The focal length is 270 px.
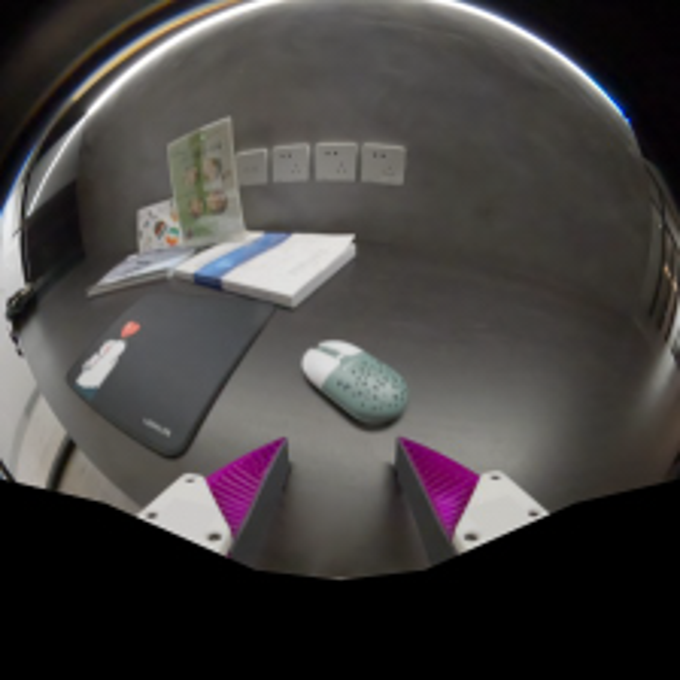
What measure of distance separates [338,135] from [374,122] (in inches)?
3.27

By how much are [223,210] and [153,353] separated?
39.5 cm

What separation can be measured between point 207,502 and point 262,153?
64.7 centimetres

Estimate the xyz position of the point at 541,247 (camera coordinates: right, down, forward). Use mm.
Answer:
(483, -220, 467)

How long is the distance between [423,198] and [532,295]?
0.31 metres

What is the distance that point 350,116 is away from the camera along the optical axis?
40.6 cm

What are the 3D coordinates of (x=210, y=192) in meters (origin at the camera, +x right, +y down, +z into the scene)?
(-0.298, -0.337, 0.489)

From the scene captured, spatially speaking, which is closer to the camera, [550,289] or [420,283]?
[420,283]

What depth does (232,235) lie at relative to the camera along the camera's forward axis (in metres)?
0.55

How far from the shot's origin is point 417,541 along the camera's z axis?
5.33 inches

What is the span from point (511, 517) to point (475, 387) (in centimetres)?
21.0

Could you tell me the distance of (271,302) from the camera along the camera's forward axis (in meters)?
0.37

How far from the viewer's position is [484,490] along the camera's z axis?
0.08m

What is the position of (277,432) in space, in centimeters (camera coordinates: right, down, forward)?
(-5.3, 7.8, 21.0)

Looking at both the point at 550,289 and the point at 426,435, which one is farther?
the point at 550,289

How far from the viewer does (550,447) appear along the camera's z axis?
18.0 cm

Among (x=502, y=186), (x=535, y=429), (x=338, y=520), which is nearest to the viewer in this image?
(x=338, y=520)

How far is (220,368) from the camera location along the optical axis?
26.1 cm

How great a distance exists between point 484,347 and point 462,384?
3.16 inches

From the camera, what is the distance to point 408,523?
0.15m

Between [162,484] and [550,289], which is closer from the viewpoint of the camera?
[162,484]

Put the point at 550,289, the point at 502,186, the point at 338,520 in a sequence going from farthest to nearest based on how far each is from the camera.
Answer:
the point at 550,289 > the point at 502,186 > the point at 338,520

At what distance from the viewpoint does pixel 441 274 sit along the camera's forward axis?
18.32 inches
